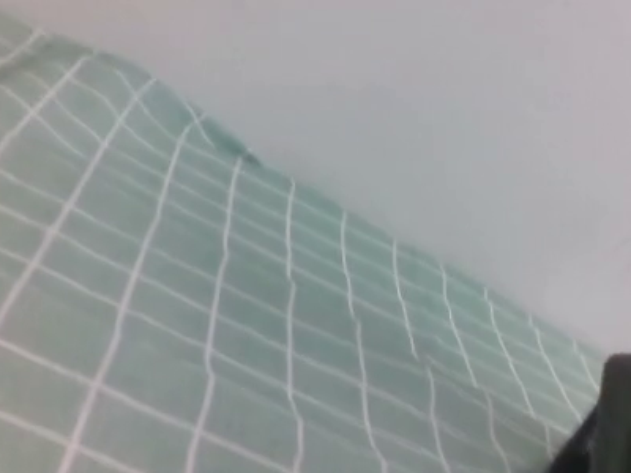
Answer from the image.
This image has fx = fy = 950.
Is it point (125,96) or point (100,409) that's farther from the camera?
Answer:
point (125,96)
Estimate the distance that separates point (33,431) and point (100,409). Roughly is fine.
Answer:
4 centimeters
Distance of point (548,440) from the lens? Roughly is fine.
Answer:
59 centimeters
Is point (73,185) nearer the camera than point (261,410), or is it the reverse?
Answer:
point (261,410)
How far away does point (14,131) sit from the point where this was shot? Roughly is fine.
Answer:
55 centimeters
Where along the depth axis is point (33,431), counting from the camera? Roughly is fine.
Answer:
35 centimeters
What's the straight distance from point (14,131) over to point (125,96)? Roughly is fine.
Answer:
13 centimeters
